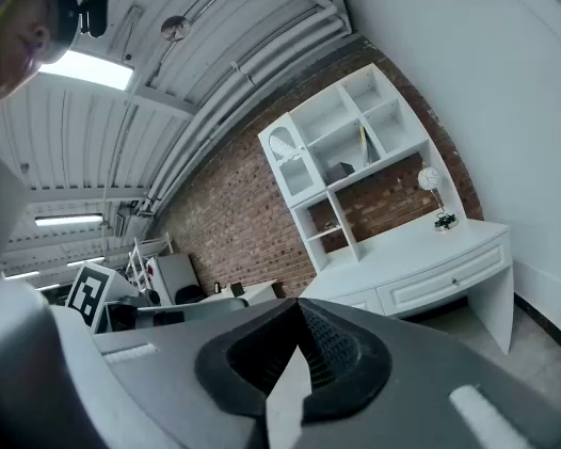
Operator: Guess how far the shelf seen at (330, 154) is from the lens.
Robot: I'd estimate 45.8 in.
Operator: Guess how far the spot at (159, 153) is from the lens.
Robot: I'd estimate 80.0 in.
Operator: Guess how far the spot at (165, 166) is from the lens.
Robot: I'd estimate 73.9 in.
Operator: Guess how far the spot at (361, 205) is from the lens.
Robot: I'd estimate 45.1 in.
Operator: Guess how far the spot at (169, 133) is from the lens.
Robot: I'd estimate 70.8 in.
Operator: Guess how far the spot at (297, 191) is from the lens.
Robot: I'd estimate 42.4 in.
